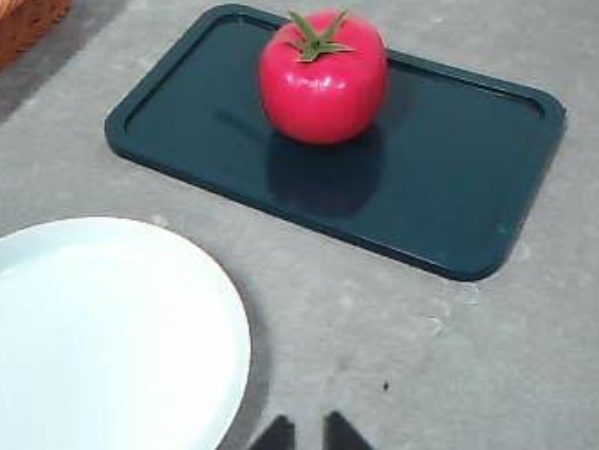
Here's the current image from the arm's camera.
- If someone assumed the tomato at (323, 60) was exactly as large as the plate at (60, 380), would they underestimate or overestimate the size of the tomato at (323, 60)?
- overestimate
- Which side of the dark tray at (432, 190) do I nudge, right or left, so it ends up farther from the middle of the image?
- left
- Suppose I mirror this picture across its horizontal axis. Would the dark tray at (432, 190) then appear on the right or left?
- right
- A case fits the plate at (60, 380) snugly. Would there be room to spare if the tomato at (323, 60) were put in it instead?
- yes
